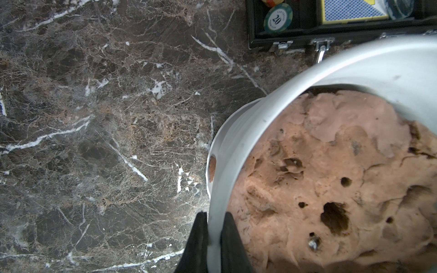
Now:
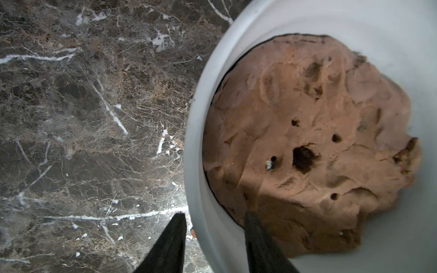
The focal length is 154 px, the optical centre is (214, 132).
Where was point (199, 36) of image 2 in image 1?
[193, 73]
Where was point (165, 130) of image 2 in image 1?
[180, 169]
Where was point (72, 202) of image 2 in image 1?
[113, 253]
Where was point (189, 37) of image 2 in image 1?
[184, 77]
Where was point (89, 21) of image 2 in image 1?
[95, 90]
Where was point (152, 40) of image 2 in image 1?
[151, 90]
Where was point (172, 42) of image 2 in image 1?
[170, 86]
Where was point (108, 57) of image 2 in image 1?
[117, 116]
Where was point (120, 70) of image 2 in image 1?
[129, 124]
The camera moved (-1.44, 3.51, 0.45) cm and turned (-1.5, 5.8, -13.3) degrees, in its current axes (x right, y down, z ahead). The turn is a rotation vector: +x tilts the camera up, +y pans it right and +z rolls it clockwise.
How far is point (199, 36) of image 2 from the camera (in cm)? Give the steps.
Match in image 1: (193, 73)
Lens distortion: small, but non-square pixels can throw off triangulation
Depth ~ 23.8 cm
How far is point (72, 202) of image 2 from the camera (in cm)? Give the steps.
Match in image 1: (113, 253)
Lens distortion: small, but non-square pixels can throw off triangulation
Depth ~ 23.3 cm
